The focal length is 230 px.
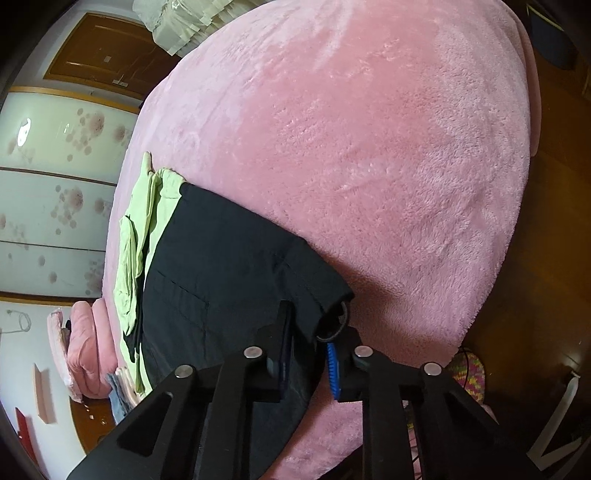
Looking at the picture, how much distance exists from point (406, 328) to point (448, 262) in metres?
0.042

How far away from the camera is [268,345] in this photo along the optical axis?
0.088 meters

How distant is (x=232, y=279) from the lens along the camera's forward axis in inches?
7.41

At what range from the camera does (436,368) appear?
6.6 centimetres

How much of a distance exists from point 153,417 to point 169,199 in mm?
337

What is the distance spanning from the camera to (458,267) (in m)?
0.094

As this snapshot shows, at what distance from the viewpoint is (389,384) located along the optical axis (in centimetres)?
6.2

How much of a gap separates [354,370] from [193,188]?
0.254 m

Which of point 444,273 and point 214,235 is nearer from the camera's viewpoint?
point 444,273

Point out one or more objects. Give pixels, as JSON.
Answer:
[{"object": "fluffy pink plush bed cover", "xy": [369, 148]}, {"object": "pale green folded cloth", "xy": [137, 236]}, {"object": "large black woven-fabric garment", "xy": [222, 266]}]

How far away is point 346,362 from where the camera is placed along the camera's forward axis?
0.263 feet

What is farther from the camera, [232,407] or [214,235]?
[214,235]

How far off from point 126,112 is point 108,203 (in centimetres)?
106.5

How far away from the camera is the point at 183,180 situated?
28.2cm

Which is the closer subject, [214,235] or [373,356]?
[373,356]

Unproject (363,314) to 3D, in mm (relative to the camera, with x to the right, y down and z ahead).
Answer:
(38, 38, 123)

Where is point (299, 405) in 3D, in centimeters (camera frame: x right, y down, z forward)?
(0.2, 11.0, 13.2)

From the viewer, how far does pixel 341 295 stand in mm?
109
